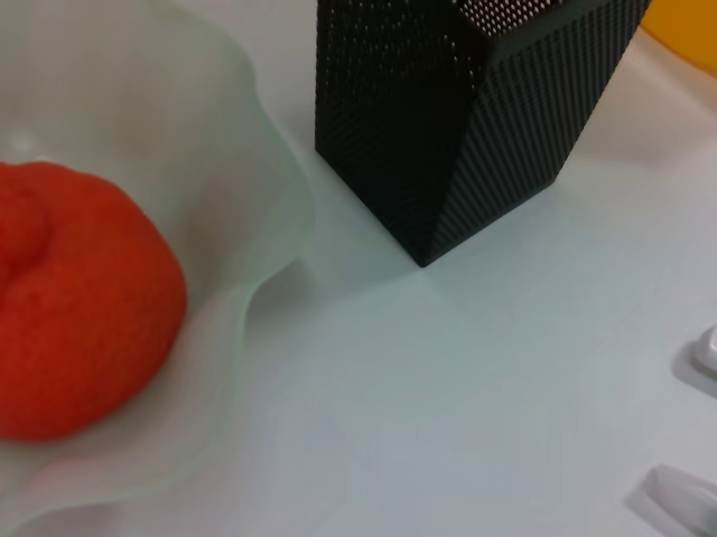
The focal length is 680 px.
Between the surface at 173,317 and the surface at 281,57, the one lying at greater depth is the surface at 281,57.
In this image, the depth of the pen holder at 448,111 is roughly 19.1 cm.
distance from the surface at 420,55 to the pen holder at 448,111 is roughly 1.7 cm
